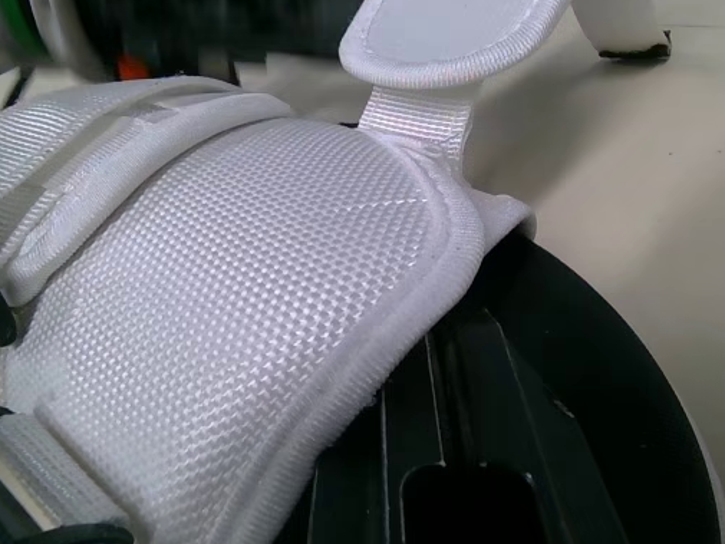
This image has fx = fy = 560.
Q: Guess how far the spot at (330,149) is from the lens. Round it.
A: The spot at (330,149) sits about 0.09 m away.
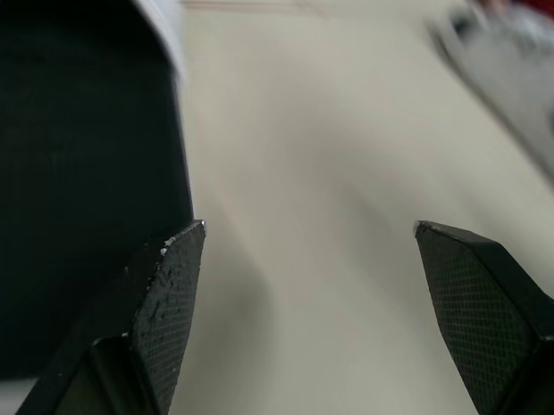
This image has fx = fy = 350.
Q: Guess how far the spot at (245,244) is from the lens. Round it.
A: The spot at (245,244) sits about 0.14 m away.
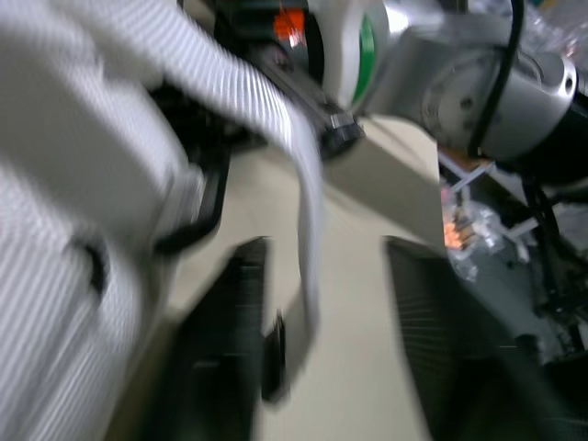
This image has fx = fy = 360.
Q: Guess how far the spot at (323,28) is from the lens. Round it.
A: The spot at (323,28) sits about 0.13 m away.
